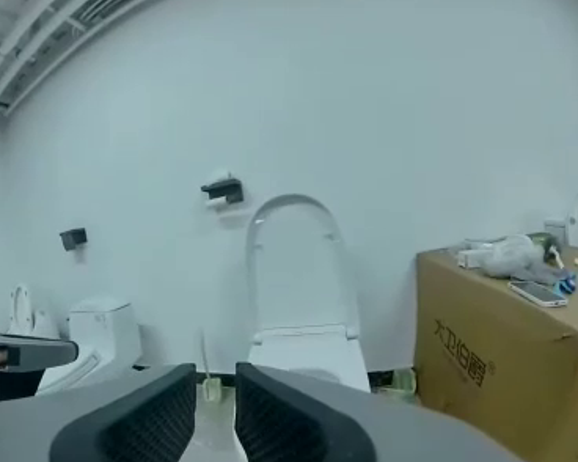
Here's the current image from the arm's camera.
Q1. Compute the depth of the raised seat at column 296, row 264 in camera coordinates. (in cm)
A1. 87.4

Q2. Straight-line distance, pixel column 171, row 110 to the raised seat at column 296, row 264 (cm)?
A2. 101.8

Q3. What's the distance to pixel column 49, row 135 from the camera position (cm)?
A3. 117.1

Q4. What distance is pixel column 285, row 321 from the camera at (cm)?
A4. 84.9

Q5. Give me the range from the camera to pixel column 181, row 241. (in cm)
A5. 113.9

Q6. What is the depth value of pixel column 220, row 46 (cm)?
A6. 105.1

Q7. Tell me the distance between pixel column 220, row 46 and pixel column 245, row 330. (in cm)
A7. 148.6

